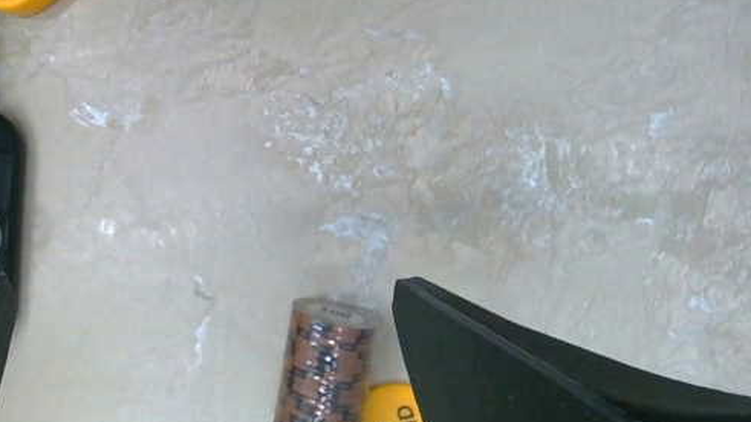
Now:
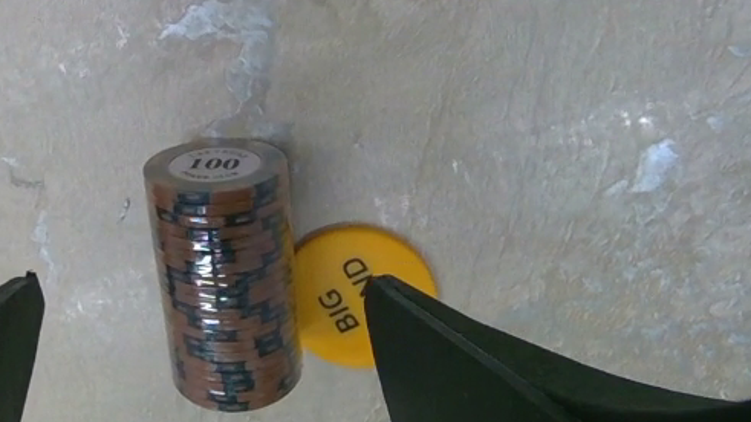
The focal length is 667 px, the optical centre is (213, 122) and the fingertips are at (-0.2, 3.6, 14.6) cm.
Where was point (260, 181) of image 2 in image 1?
[363, 328]
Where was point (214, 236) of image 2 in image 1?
[329, 351]
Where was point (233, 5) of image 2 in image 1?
[368, 223]
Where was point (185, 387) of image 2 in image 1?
out of view
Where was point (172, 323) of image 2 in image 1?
[283, 406]
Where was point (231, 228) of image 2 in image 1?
[339, 350]
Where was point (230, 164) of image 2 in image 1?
[344, 315]
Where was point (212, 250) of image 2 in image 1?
[325, 360]
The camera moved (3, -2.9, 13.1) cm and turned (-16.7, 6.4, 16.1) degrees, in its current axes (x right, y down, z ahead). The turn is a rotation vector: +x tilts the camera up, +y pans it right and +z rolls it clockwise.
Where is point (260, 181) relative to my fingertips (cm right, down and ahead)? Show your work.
Same point in image 1: (363, 328)
Lens distortion: small
With the camera's turn undone = (363, 328) rotated by (16.7, -6.4, -16.1) degrees = (304, 91)
Disparity in y = 91 - 181 = -90 px
Pixels from centre = 91 - 122 = -31 px
Depth = (focal length * move down - pixels from centre * move ahead) / disparity = (667 * (-2.9) - (-31) * 13.1) / (-90) = (-1934.3 - (-406.1)) / (-90) = -1528.2 / (-90) = 17.0 cm
Right of the camera = (x - centre x) * depth / focal length = (260 - 213) * 17.0 / 667 = 1.2 cm
Down from the camera = (y - centre y) * depth / focal length = (181 - 122) * 17.0 / 667 = 1.5 cm
From the fingertips = (right, down, depth) - fingertips = (1.2, 1.5, 17.0) - (-0.2, 3.6, 14.6) = (1.4, -2.1, 2.4) cm
Between the fingers? no
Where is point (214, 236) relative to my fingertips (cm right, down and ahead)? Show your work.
Same point in image 1: (329, 351)
Lens distortion: small
With the camera's turn undone = (329, 351) rotated by (16.7, -6.4, -16.1) degrees = (279, 121)
Disparity in y = 121 - 236 = -115 px
Pixels from centre = 121 - 122 = -1 px
Depth = (focal length * move down - pixels from centre * move ahead) / disparity = (667 * (-2.9) - (-1) * 13.1) / (-115) = (-1934.3 - (-13.1)) / (-115) = -1921.2 / (-115) = 16.7 cm
Right of the camera = (x - centre x) * depth / focal length = (214 - 213) * 16.7 / 667 = 0.0 cm
Down from the camera = (y - centre y) * depth / focal length = (236 - 122) * 16.7 / 667 = 2.9 cm
From the fingertips = (right, down, depth) - fingertips = (0.0, 2.9, 16.7) - (-0.2, 3.6, 14.6) = (0.2, -0.7, 2.1) cm
Between the fingers? no
